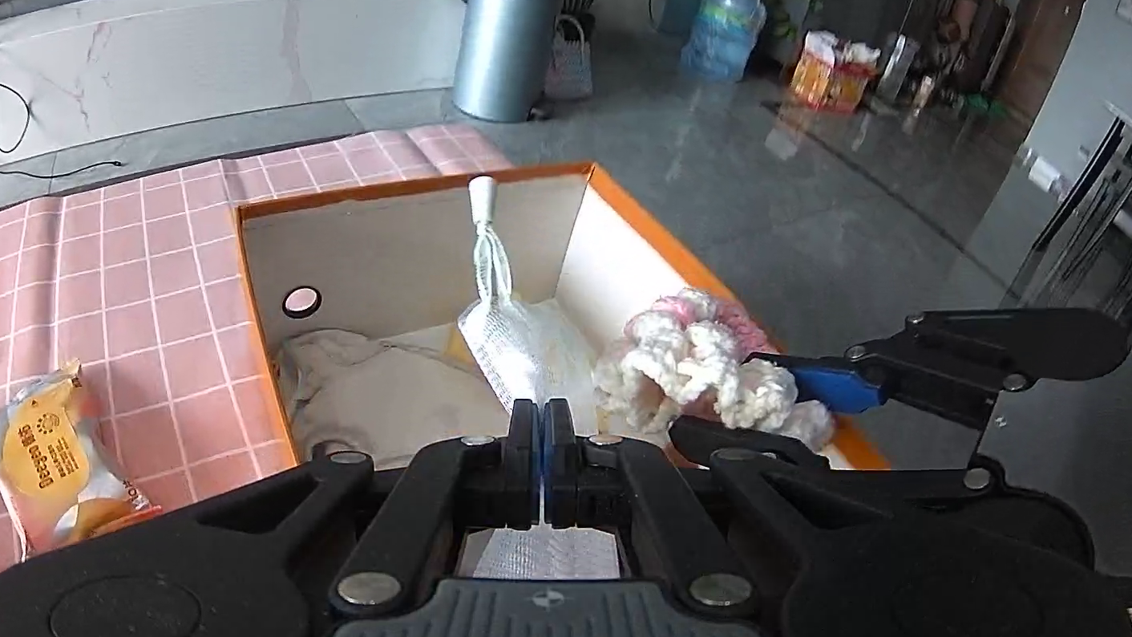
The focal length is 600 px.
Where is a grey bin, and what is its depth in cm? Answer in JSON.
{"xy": [505, 42], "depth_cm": 142.6}
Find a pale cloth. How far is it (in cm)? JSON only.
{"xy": [385, 387], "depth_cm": 28.6}
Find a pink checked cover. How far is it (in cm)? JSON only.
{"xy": [128, 250], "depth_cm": 36.5}
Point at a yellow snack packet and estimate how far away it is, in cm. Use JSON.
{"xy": [64, 451], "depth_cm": 21.2}
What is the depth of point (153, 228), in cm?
38.8
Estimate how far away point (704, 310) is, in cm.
21.6
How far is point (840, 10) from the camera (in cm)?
237.3
